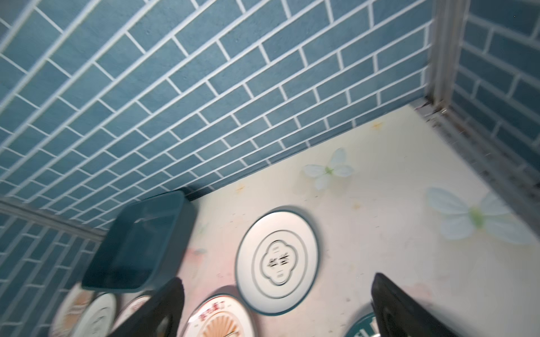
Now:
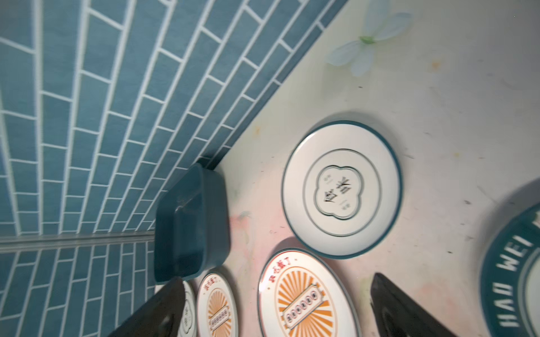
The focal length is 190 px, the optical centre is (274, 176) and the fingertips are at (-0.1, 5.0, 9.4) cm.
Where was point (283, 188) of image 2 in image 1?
[242, 242]
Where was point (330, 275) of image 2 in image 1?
[250, 327]
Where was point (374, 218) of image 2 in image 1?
[294, 290]
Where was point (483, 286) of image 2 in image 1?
out of view
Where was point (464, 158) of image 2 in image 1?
[354, 271]
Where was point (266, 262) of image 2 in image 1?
[204, 300]
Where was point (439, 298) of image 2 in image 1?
out of view
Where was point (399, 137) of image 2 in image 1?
[326, 241]
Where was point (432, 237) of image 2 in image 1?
[324, 317]
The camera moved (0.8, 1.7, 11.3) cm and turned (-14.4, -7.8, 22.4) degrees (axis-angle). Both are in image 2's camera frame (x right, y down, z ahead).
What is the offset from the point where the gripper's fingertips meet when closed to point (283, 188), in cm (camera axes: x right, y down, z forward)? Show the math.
Same point in image 1: (242, 242)
Lens distortion: small
With the camera's turn undone = (242, 242) rotated by (14.4, 7.8, -22.4) degrees = (286, 194)
Shift in y = 194 - 188 = 6 px, too small to triangulate
Depth ≈ 35.8 cm
Right of the camera = (x - centre x) · depth / focal length = (283 - 274) · 35.8 / 190 = 1.7 cm
Down from the camera = (y - centre y) · depth / focal length = (188 - 176) · 35.8 / 190 = 2.3 cm
Offset = (right, down, depth) - fingertips = (1.7, 2.3, 35.8) - (-0.1, 5.0, 9.4) = (1.8, -2.7, 26.4) cm
Between the fingers? no
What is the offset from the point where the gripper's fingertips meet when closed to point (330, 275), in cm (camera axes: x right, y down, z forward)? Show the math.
Same point in image 1: (250, 327)
Lens distortion: small, but non-square pixels can throw off triangulation
Depth ≈ 26.6 cm
Right of the camera ≈ 7.7 cm
Down from the camera ≈ 12.9 cm
Offset = (right, down, depth) - fingertips = (7.7, 12.9, 26.6) - (-0.1, 5.0, 9.4) = (7.8, 7.9, 17.2) cm
Between the fingers? no
